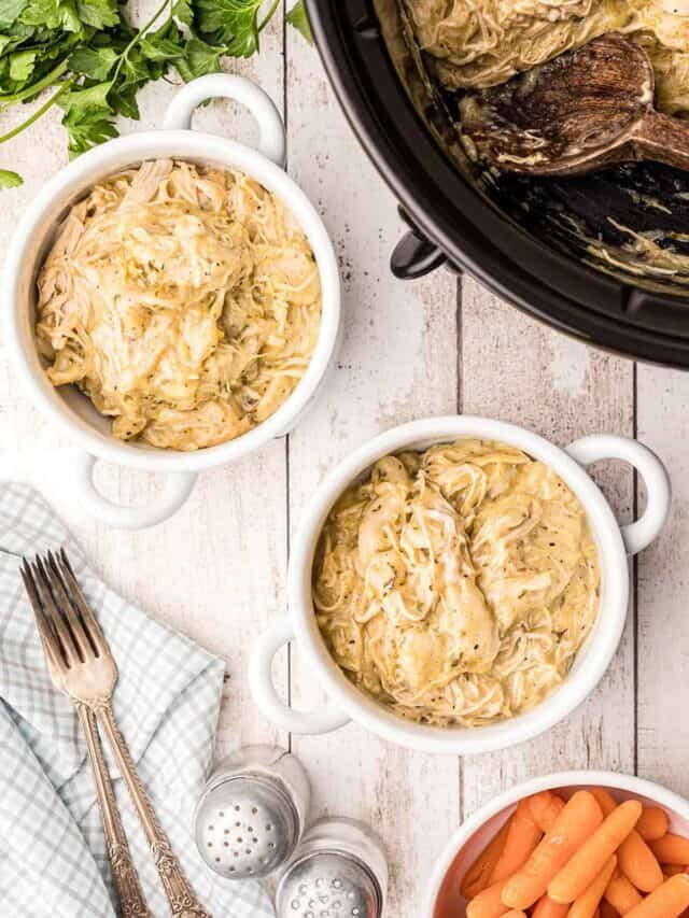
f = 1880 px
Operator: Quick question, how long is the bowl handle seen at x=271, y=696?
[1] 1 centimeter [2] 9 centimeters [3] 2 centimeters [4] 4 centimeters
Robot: 4
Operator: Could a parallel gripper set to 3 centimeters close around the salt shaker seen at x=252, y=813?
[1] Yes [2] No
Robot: 2
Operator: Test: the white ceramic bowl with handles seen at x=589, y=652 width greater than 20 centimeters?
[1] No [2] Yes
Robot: 1
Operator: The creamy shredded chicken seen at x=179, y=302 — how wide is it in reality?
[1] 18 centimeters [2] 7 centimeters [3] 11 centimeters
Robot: 3
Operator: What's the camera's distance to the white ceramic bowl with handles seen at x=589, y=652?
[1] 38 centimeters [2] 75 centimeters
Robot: 2
